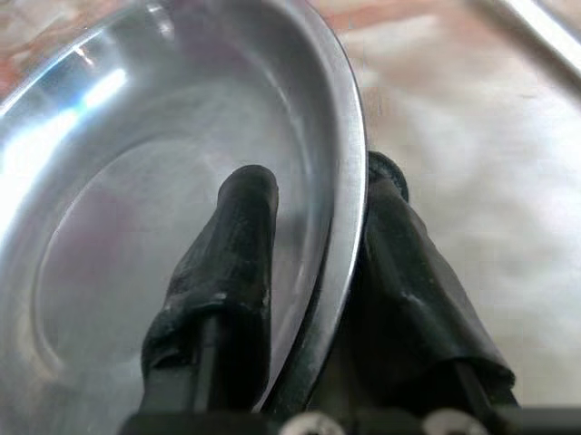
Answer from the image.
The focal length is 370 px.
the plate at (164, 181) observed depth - 6 inches
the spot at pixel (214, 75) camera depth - 6 inches
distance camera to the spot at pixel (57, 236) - 6 inches
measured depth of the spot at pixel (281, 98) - 5 inches
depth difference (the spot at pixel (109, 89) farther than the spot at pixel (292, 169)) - 2 inches
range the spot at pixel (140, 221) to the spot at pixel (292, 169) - 3 inches
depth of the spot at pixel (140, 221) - 5 inches
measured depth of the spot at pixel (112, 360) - 4 inches
